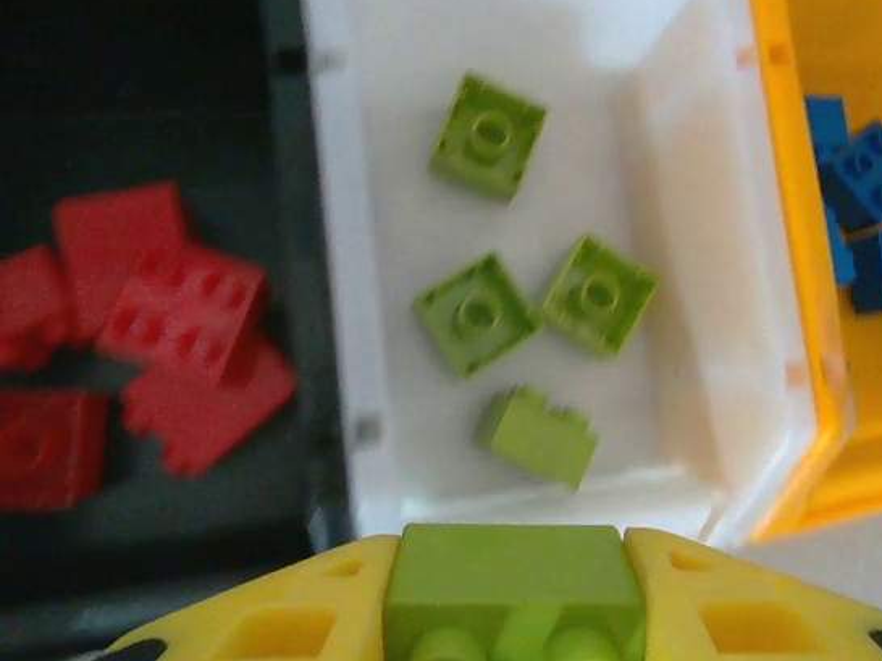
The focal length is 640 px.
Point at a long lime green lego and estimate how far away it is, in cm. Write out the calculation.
Location: (546, 440)
Edge pixels: (522, 466), (552, 409)
Size in pixels = sqrt((552 - 522)^2 + (466 - 409)^2) = 64 px
Actual size: about 2.0 cm
Depth = focal length * actual size / size in pixels = 640 * 2.0 / 64 = 20.0 cm
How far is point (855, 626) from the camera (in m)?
0.06
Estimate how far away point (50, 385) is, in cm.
19.6
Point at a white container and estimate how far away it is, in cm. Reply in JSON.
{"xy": [630, 36], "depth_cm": 20.4}
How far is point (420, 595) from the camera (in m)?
0.07
